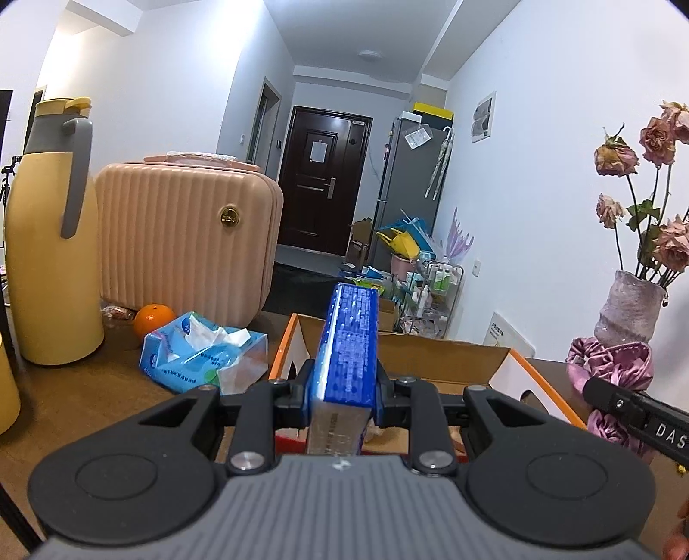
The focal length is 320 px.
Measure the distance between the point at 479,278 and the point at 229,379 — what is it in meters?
1.71

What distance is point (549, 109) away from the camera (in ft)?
3.57

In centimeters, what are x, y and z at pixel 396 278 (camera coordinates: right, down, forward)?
(45.1, -7.2, 270.0)

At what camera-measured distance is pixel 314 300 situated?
1228 mm

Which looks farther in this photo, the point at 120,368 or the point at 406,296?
the point at 406,296

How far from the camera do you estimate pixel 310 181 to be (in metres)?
4.53

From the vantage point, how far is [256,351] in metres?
0.36

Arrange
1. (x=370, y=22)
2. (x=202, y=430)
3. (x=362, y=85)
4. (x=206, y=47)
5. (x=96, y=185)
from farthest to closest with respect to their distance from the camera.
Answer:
(x=362, y=85) → (x=370, y=22) → (x=206, y=47) → (x=96, y=185) → (x=202, y=430)

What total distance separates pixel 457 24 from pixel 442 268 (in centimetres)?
200.5

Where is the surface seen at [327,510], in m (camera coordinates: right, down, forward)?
(-0.003, 0.038, 0.045)

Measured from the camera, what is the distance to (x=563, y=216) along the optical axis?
1.01 metres

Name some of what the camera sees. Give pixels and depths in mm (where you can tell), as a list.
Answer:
- yellow jug [52,241]
- orange [153,319]: 362 mm
- ribbed pink suitcase [185,241]: 399 mm
- open cardboard box [452,358]: 434 mm
- opened light-blue tissue pack [198,353]: 311 mm
- wooden table [108,401]: 257 mm

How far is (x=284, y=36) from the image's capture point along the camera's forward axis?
9.387 feet

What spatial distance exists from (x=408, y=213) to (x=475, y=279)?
1.29 meters

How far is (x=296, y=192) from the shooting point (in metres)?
4.58

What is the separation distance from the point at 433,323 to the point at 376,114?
342.0 centimetres

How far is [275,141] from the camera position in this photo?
3992mm
